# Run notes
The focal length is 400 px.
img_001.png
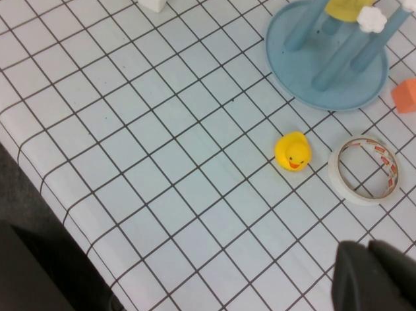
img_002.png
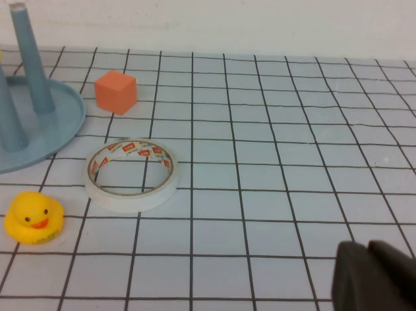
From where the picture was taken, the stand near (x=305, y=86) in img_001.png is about 550 millimetres away.
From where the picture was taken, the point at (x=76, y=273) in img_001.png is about 1100 millimetres away.
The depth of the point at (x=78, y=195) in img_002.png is 375 millimetres.
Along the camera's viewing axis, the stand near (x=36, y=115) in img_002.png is 461 millimetres out.
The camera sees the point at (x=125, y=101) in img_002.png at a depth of 478 millimetres.
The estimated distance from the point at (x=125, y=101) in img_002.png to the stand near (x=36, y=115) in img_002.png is 103 millimetres.
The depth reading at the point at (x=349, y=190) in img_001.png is 496 millimetres.
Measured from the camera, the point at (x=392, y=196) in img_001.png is 501 millimetres away.
